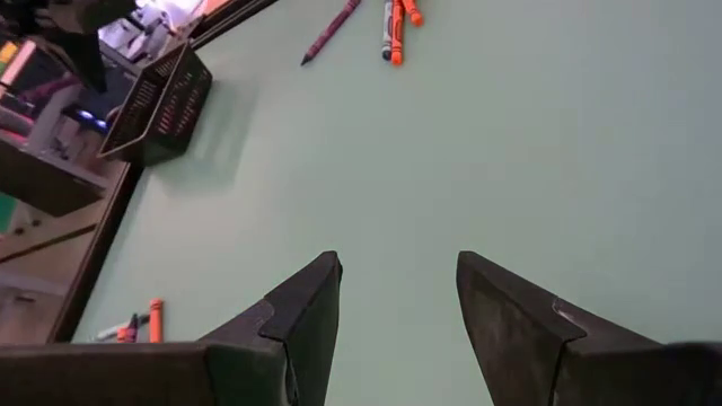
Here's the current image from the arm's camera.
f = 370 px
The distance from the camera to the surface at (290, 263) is 27.2 cm.
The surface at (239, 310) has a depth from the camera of 28.1 cm.
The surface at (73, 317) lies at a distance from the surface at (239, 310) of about 28.1 cm.
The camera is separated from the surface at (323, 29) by 38.4 cm.
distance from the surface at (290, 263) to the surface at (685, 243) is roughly 22.6 cm
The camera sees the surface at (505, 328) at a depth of 7.7 cm.
